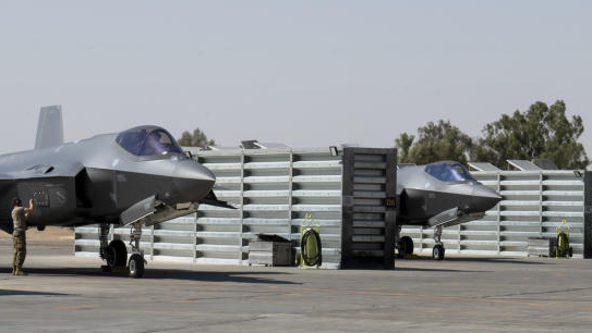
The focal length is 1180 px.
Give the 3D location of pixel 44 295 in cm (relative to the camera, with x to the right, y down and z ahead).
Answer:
(-421, 217, 2012)

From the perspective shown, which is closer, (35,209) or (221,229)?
(35,209)

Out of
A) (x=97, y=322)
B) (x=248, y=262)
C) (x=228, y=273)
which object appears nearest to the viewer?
(x=97, y=322)

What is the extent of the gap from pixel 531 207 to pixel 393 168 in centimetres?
1436

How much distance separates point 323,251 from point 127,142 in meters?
7.81

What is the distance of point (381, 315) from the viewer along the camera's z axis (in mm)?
16824

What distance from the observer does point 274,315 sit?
1658 centimetres

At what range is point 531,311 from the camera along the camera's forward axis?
17580 millimetres

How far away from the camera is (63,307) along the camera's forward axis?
17.6 m

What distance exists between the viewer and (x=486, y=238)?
4706cm

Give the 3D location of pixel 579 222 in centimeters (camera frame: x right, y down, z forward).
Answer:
(1088, 216, 4482)

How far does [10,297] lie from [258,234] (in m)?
15.4

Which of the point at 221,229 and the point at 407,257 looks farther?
the point at 407,257

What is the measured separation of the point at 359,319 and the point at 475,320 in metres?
1.60

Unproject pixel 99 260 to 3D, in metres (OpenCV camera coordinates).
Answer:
(-6.24, 3.01, 38.13)

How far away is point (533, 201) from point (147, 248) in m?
16.3

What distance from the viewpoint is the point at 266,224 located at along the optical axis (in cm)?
3456

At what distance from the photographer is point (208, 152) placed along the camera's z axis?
121 feet

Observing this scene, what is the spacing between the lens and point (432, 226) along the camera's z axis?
41051 millimetres

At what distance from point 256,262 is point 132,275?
753 cm

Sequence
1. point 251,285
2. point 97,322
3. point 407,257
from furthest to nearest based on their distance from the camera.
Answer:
point 407,257 → point 251,285 → point 97,322

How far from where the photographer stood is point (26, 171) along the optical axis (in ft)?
97.2

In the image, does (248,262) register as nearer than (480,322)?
No
